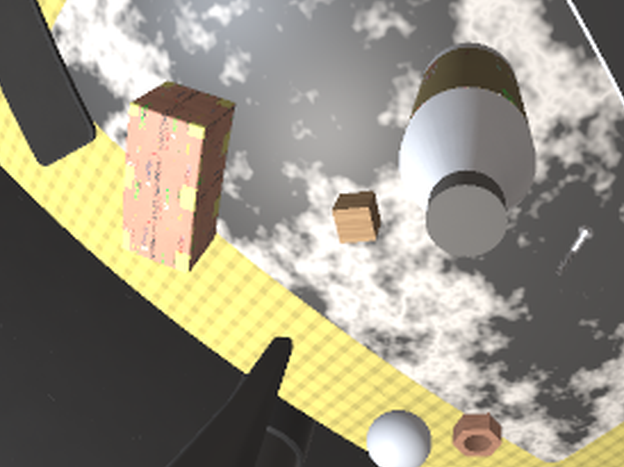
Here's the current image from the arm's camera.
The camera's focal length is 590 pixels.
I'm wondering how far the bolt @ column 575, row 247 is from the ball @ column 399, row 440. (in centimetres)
21.6 cm
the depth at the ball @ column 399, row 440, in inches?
18.4 in
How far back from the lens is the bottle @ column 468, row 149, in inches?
8.7 in
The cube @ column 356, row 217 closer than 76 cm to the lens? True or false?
true
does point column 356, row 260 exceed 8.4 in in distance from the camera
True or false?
true
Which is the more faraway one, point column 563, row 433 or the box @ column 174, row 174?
point column 563, row 433
